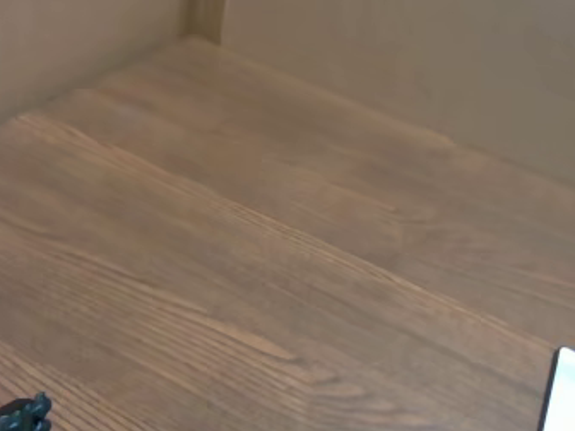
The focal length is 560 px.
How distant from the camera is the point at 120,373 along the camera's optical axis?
45.4 centimetres

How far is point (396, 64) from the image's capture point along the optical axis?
0.876 m

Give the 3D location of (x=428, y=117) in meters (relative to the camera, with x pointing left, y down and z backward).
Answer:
(-0.229, -0.159, -0.894)

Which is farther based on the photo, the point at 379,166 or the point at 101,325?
the point at 379,166

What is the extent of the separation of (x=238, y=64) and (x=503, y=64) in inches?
16.73

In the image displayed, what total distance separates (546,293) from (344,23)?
0.512 metres

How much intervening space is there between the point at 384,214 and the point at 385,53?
0.316 m

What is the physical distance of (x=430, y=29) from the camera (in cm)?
83.1

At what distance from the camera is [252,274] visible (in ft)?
1.864

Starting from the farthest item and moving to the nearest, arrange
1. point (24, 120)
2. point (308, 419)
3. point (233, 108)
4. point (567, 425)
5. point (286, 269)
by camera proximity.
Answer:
point (233, 108) → point (24, 120) → point (286, 269) → point (567, 425) → point (308, 419)

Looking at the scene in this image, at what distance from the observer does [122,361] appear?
1.519 ft

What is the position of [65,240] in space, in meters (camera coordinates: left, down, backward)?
(0.217, 0.025, -0.559)

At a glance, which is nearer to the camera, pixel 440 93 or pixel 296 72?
pixel 440 93

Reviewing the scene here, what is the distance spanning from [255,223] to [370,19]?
0.419 meters

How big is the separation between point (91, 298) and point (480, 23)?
0.646 metres

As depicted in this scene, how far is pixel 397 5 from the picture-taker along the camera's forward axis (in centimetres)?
83.5

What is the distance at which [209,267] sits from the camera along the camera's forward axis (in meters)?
0.566

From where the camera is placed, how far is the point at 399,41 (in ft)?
2.821

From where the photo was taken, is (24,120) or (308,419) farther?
(24,120)

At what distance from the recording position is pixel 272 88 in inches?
35.66

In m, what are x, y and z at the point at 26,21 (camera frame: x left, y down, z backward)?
(0.312, -0.233, -0.690)

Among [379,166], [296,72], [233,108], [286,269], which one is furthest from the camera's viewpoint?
[296,72]

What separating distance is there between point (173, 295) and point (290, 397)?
149 millimetres
